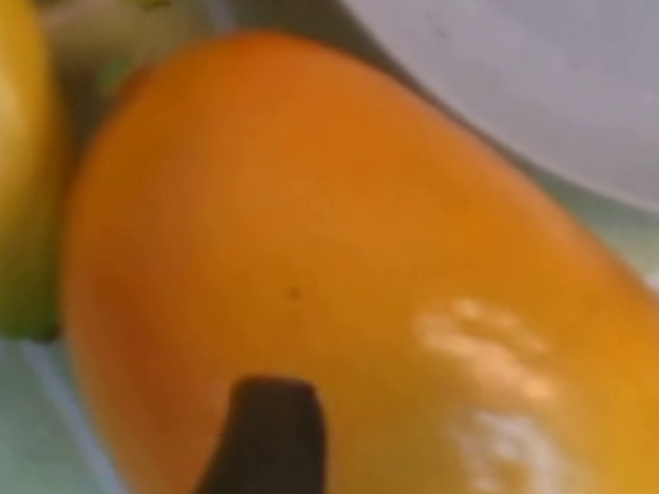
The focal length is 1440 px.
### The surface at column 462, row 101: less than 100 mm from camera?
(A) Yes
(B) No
(B)

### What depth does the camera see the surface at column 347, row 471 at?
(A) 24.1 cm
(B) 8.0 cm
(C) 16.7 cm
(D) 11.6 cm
(C)

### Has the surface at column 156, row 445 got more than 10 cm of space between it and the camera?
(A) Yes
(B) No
(A)

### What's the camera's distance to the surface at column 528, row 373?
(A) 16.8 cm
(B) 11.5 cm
(A)

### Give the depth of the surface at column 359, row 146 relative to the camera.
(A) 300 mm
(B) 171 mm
(B)

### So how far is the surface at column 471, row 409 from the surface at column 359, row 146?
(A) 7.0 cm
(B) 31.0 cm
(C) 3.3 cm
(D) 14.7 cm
(C)

